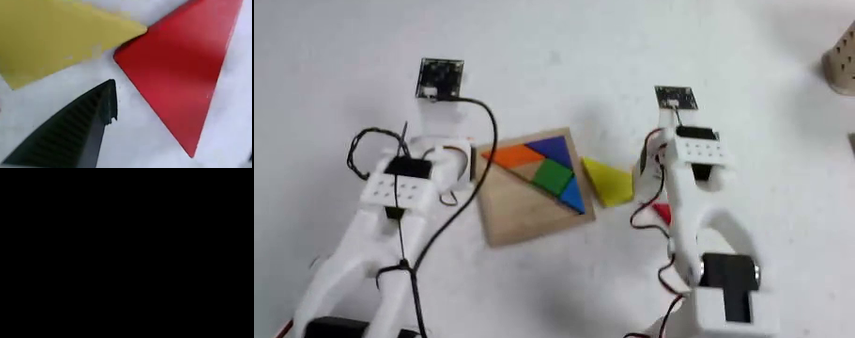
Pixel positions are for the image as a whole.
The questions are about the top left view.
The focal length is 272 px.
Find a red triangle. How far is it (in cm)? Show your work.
Pixel: (185, 56)
Opposite edges: (140, 35), (223, 62)
Span in pixels = √((223 - 140)² + (62 - 35)²) = 87 px
Real span ≈ 3.8 cm
Depth = focal length × real span / span in pixels = 272 × 3.8 / 87 = 11.9 cm
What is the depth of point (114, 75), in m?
0.13
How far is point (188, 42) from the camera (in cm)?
11.5
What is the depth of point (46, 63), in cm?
12.1
